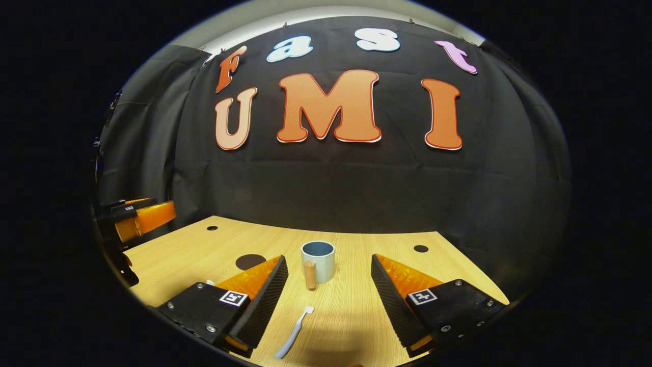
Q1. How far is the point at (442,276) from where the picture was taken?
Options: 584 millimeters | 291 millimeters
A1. 291 millimeters

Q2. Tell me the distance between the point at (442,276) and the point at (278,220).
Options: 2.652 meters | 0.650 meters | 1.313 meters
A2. 0.650 meters

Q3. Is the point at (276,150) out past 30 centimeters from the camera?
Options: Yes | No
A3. Yes

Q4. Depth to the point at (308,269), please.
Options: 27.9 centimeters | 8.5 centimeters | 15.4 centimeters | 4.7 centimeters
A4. 27.9 centimeters

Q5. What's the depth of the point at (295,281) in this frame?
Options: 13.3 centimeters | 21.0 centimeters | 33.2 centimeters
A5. 33.2 centimeters

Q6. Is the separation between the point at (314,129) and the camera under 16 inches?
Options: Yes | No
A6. No

